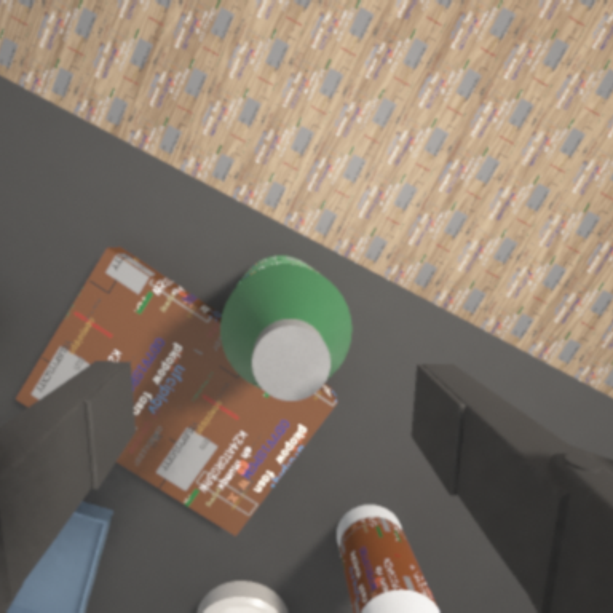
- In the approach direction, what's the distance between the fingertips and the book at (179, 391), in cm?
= 18.3
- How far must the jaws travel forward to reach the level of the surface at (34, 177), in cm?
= 21.5
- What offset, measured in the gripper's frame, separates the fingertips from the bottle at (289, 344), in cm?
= 0.7 to the right / 0.7 up / 3.4 forward
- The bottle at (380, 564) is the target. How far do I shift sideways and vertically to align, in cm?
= 8.1 to the right / 19.4 down
